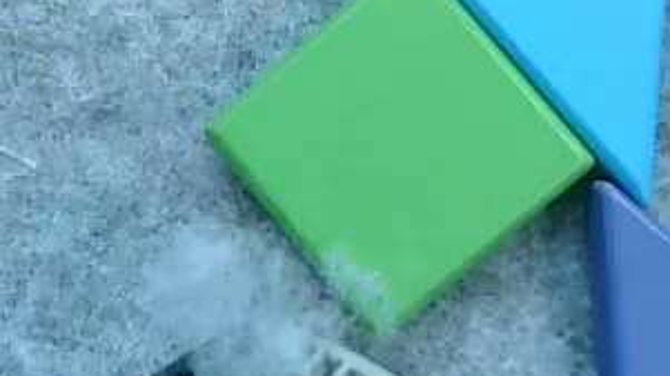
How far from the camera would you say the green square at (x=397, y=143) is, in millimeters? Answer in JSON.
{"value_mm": 121}
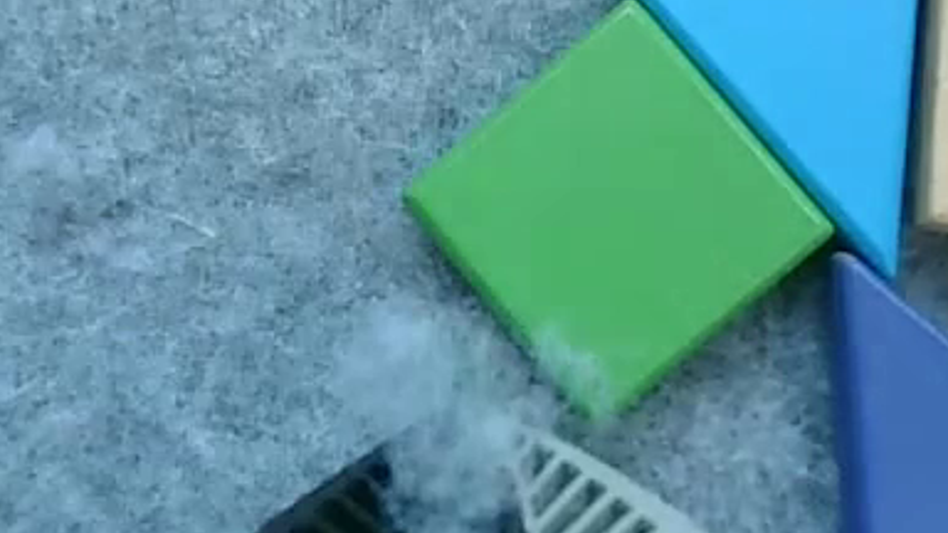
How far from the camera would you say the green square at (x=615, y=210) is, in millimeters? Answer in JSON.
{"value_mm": 121}
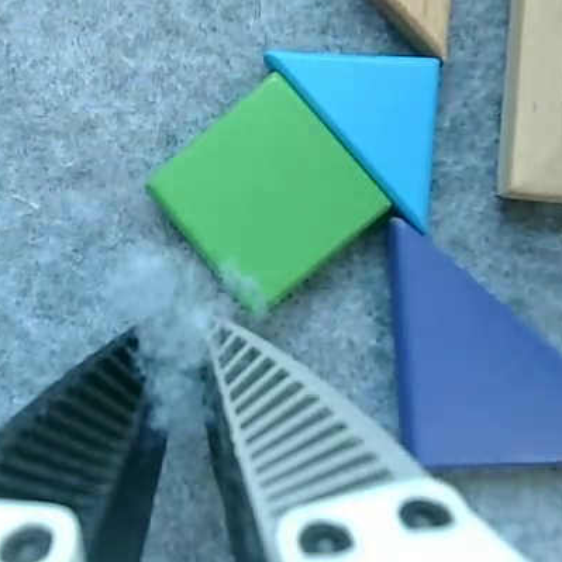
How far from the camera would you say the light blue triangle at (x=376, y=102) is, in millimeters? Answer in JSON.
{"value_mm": 121}
